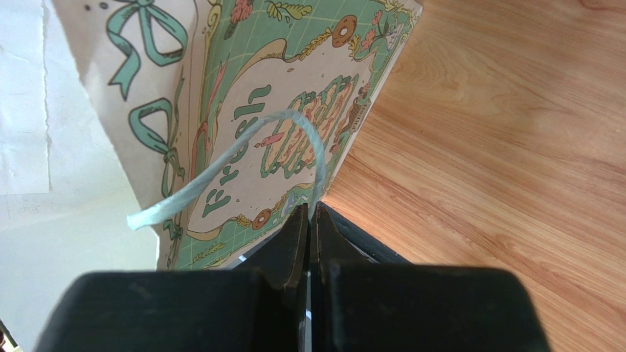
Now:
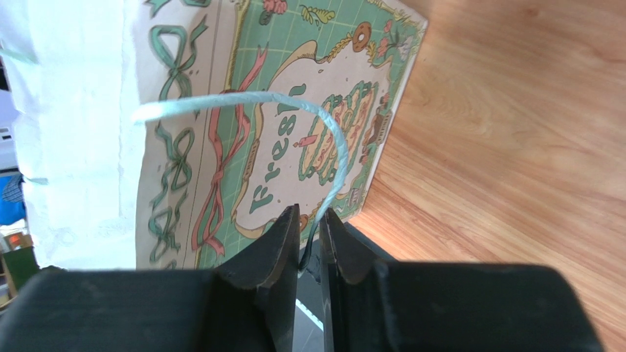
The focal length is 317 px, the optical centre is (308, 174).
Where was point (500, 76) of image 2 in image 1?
[476, 34]
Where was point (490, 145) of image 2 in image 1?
[468, 112]
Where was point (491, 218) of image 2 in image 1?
[471, 190]
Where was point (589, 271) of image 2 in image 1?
[572, 238]
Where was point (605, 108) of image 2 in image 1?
[588, 63]
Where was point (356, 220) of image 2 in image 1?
[331, 200]
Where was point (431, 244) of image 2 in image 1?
[411, 220]
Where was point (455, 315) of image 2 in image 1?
on the gripper
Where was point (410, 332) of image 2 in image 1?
on the gripper
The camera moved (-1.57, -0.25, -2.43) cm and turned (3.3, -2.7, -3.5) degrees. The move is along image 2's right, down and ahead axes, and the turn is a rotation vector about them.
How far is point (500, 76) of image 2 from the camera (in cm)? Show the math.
Same point in image 1: (476, 34)
Lens distortion: small
Without the rotation = (476, 34) rotated by (-3.3, 2.7, 3.5) degrees = (499, 63)
Parallax in y = 63 - 76 = -13 px
Pixels from centre = 63 - 174 = -111 px
Depth = (focal length * move down - pixels from centre * move ahead) / parallax = (317 * (-0.25) - (-111) * (-2.43)) / (-13) = (-79.25 - 269.73) / (-13) = -348.98 / (-13) = 26.8 cm
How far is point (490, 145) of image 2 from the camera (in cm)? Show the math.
Same point in image 1: (468, 112)
Lens distortion: small
Without the rotation = (468, 112) rotated by (-3.3, 2.7, 3.5) degrees = (489, 140)
Parallax in y = 140 - 145 = -5 px, too small to triangulate
Depth by eye ≈ 28.0 cm
